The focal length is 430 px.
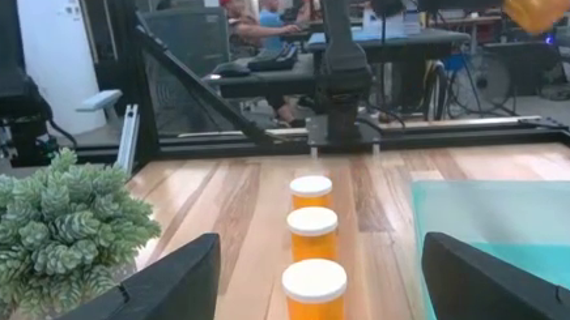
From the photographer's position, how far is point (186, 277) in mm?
78

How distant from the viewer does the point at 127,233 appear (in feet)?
1.107

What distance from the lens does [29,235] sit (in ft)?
0.951

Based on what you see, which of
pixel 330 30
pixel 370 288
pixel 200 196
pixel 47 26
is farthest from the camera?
pixel 47 26

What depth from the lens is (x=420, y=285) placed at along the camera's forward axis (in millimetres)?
389

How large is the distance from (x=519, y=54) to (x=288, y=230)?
3495mm

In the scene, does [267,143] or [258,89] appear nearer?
[267,143]

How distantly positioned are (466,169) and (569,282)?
289mm

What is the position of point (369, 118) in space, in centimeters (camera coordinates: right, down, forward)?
(15.6, -7.7, 79.2)

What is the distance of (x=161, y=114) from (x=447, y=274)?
759mm

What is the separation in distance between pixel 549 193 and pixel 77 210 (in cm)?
41.9

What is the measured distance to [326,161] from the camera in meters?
0.719

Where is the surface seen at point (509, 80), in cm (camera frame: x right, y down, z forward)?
(178.0, -63.2, 339.2)

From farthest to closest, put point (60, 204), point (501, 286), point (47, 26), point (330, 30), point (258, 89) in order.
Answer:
point (47, 26) → point (258, 89) → point (330, 30) → point (60, 204) → point (501, 286)

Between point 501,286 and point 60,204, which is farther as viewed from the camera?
point 60,204

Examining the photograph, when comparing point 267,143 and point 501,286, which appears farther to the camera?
point 267,143

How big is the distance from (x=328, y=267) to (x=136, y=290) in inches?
9.99

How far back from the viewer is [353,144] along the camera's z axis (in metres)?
0.733

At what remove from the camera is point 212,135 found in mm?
832

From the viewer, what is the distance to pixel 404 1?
407 millimetres

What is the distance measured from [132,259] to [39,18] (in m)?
3.665

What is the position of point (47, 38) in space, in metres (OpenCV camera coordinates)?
(-1.883, -0.963, 3.359)

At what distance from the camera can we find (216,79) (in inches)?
47.76
